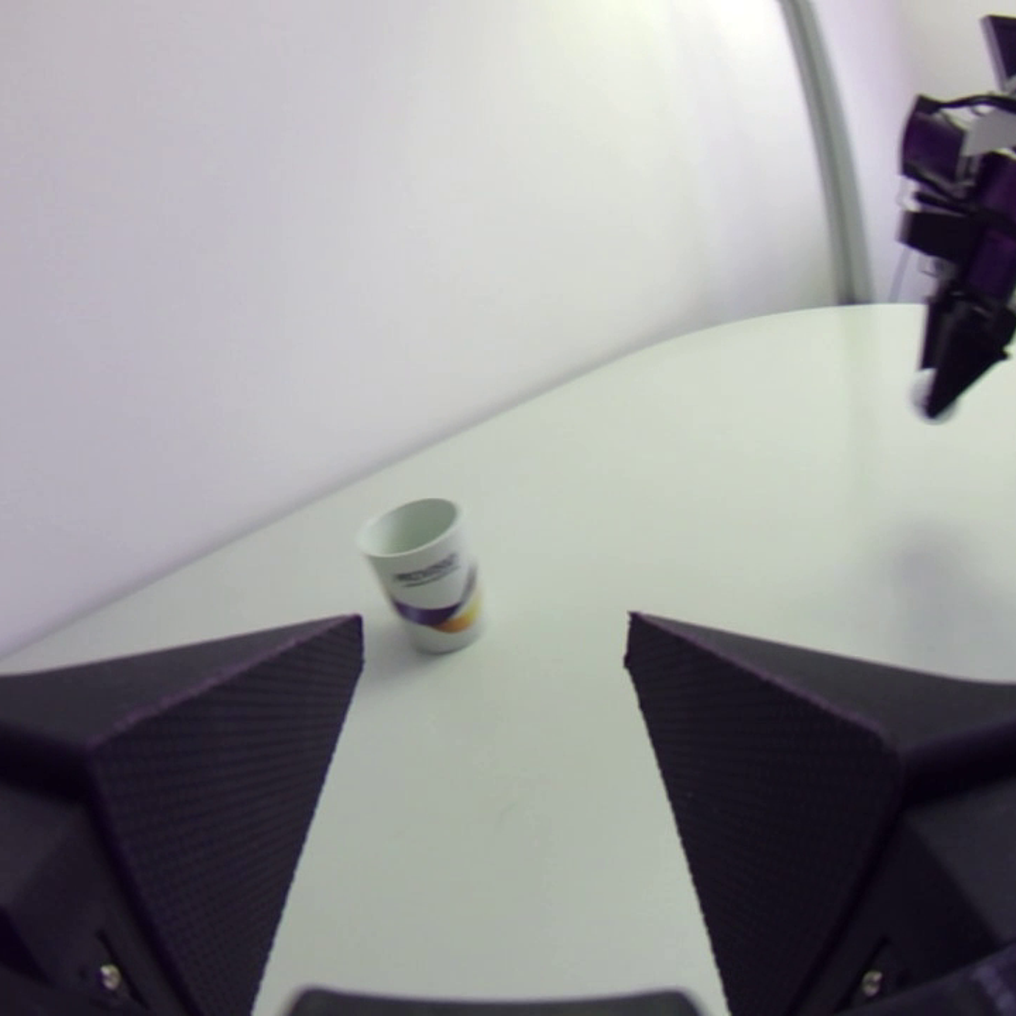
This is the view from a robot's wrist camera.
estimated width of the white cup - 68 mm
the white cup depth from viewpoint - 445 mm
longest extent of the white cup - 122 mm
